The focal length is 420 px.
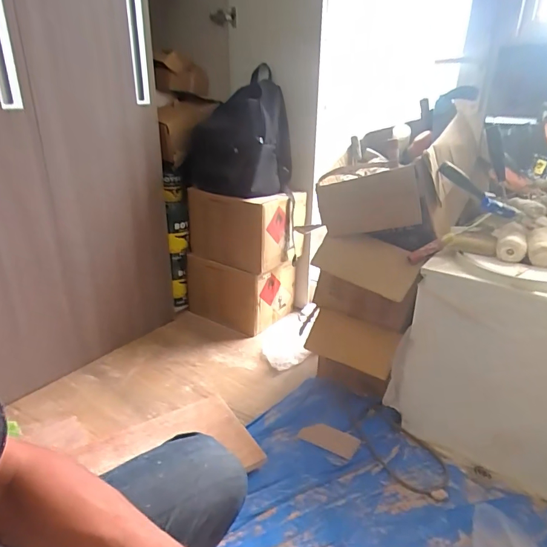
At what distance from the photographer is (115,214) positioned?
1442 millimetres

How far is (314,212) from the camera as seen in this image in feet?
3.85

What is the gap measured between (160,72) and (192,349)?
40.18 inches

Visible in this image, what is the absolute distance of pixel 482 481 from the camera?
1003 mm

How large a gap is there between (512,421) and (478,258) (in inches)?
14.54

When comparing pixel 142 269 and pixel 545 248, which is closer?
pixel 545 248

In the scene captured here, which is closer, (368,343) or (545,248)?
(545,248)

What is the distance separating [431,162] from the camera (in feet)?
3.19

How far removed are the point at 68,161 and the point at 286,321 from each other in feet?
3.01

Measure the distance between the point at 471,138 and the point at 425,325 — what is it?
0.58 m

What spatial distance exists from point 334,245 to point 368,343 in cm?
28.8

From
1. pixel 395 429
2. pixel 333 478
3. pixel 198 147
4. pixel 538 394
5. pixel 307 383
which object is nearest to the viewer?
pixel 538 394

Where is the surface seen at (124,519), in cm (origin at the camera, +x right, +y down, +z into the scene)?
(-12.4, 20.6, 35.5)

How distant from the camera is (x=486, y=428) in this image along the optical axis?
98.4cm

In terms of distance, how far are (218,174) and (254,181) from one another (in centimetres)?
14.5

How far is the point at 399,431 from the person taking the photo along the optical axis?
1.13 meters

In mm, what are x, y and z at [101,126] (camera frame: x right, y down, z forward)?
(-569, -487, 1401)

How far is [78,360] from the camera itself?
1.42 m

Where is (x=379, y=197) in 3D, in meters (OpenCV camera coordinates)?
(0.262, -0.187, 1.046)

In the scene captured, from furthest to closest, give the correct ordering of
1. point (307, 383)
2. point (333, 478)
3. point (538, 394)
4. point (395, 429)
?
point (307, 383)
point (395, 429)
point (333, 478)
point (538, 394)

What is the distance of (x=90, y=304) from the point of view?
4.757ft

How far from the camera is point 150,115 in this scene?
142.2 cm

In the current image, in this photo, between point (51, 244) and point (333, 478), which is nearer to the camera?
point (333, 478)
